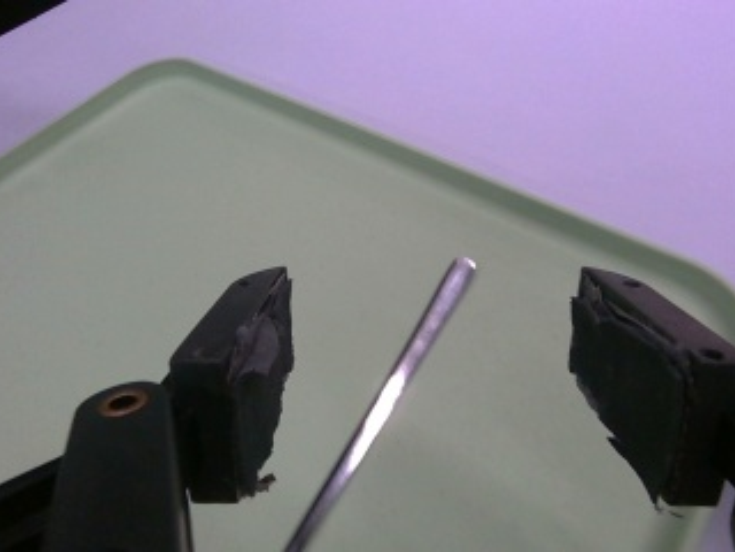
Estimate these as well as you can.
camera-to-point at column 223, row 134 minus camera-to-point at column 687, row 120 (inches)?
Answer:
2.2
camera-to-point at column 623, row 72 minus camera-to-point at column 366, row 304 (inches)?
Answer:
2.4
camera-to-point at column 102, row 113 minus camera-to-handle at column 398, row 385 (inches)?
Answer:
5.6
camera-to-point at column 44, row 40 minus camera-to-point at column 350, row 389 (inches)?
Answer:
9.0
Straight-line distance, the handle at column 398, row 385 to the point at column 623, row 72 (inches)?
Answer:
8.7
